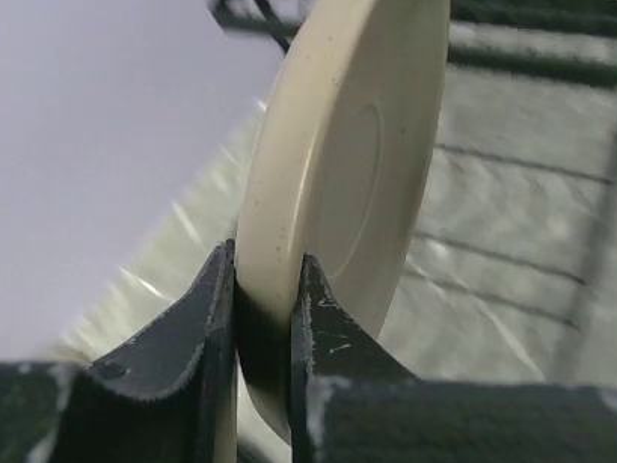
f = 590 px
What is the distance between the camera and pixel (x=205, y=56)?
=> about 582 millimetres
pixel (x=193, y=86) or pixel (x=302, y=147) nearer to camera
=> pixel (x=302, y=147)
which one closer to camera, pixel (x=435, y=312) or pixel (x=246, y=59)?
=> pixel (x=435, y=312)
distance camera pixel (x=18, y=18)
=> about 431 millimetres
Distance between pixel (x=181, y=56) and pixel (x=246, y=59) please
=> about 89 millimetres
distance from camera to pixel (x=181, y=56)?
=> about 560 millimetres
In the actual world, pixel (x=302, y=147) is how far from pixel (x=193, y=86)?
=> about 515 millimetres
